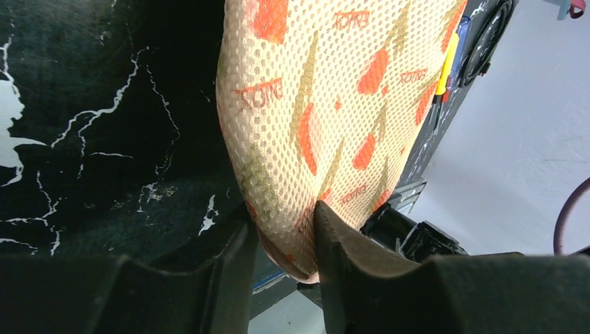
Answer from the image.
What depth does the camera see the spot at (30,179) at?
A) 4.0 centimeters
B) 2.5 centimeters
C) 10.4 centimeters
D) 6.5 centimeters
C
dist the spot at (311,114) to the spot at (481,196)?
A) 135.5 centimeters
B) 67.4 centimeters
B
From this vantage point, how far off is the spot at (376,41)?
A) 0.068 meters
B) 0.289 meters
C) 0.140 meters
C
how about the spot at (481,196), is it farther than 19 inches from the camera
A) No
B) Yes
B
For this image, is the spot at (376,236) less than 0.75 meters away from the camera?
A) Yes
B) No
A
